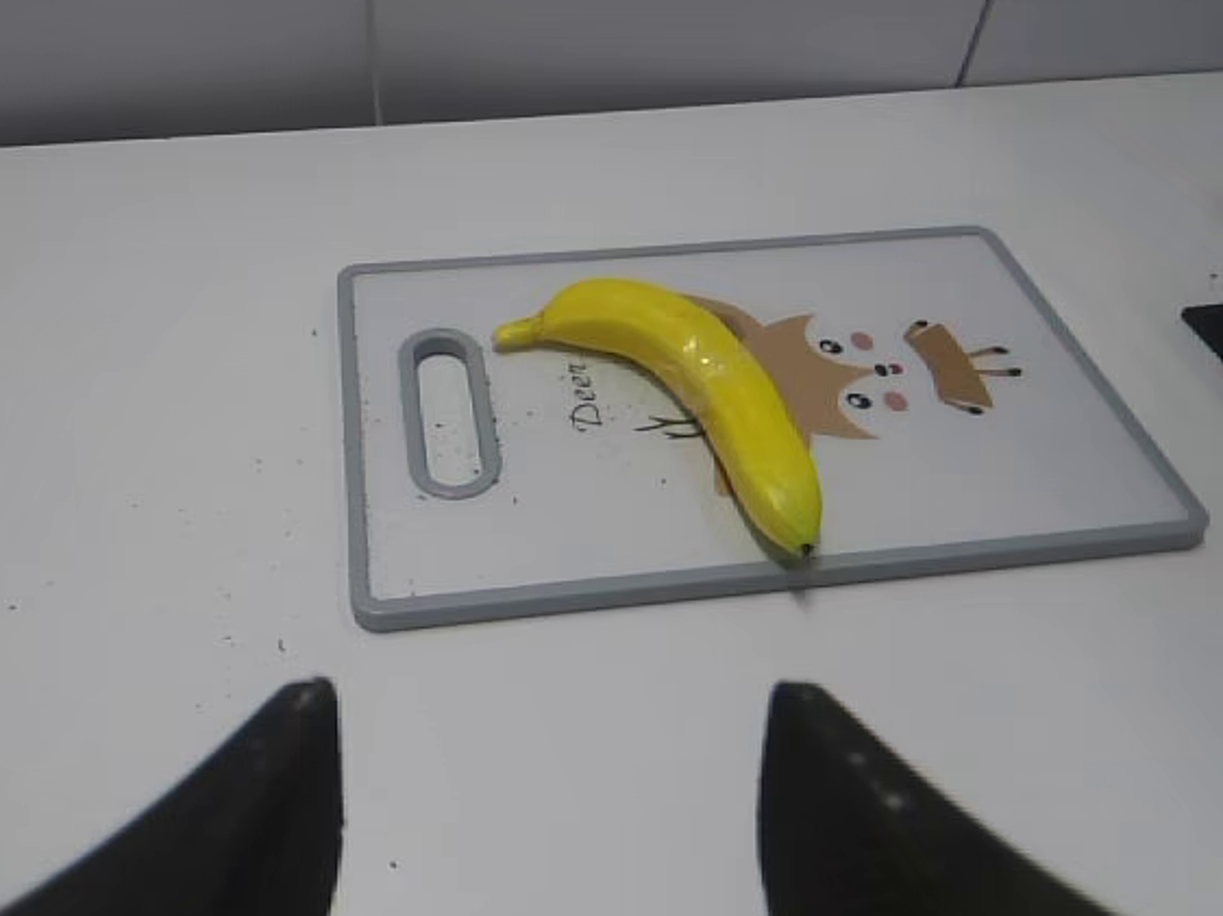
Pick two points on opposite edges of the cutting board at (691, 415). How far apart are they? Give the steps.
Actual span: about 35.3 cm
Edge pixels: (347, 450), (1099, 374)
Apparent span = sqrt((1099 - 347)^2 + (450 - 374)^2) = 756 px
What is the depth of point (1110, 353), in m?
0.530
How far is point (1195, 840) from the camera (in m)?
0.361
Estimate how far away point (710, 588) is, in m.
0.419
